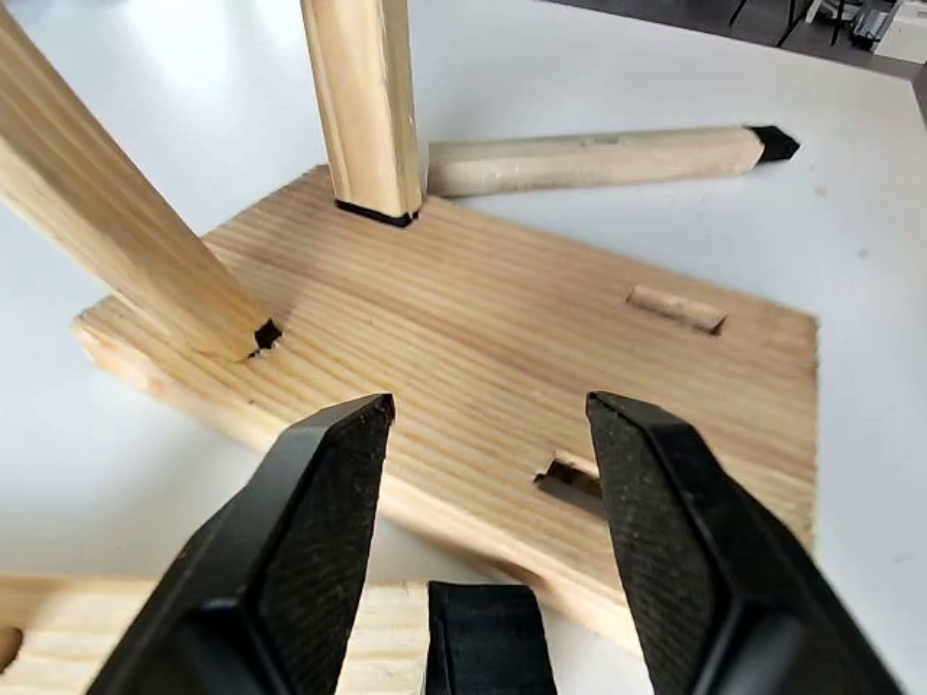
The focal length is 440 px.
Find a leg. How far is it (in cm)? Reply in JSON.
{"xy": [358, 36], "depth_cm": 15.4}
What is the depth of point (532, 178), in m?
0.247
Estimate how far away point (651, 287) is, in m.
0.181
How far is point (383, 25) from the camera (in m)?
0.152
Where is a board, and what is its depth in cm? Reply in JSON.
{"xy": [471, 314], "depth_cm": 16.7}
